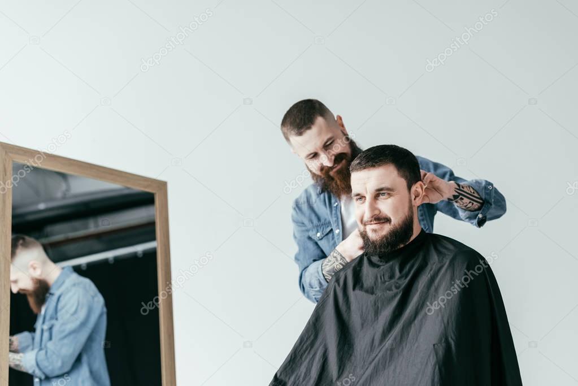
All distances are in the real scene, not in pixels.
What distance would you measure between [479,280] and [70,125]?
2.05 metres

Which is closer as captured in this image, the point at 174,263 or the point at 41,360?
the point at 41,360

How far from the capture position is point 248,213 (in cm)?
338

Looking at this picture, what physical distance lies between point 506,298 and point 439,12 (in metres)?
1.44

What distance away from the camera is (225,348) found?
324cm

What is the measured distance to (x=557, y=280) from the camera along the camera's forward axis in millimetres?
2887

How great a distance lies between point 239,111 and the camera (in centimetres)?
346

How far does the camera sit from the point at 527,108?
3074mm

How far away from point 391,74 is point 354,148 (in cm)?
45

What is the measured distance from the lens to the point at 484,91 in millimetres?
3131

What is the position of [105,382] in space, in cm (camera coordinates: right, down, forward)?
(-81, 84, 288)

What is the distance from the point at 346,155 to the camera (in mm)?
3119

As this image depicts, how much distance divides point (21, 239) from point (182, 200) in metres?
0.92

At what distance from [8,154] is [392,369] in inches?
70.0

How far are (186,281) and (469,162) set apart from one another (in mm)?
1513

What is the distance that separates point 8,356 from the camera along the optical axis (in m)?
2.54

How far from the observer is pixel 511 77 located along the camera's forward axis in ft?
10.2

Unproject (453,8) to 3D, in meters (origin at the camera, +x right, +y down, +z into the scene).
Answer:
(0.83, -0.93, 3.28)

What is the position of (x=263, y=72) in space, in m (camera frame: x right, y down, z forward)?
(-0.14, -0.64, 3.46)

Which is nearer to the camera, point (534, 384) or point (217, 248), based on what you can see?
point (534, 384)

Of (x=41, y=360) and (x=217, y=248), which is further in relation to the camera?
(x=217, y=248)
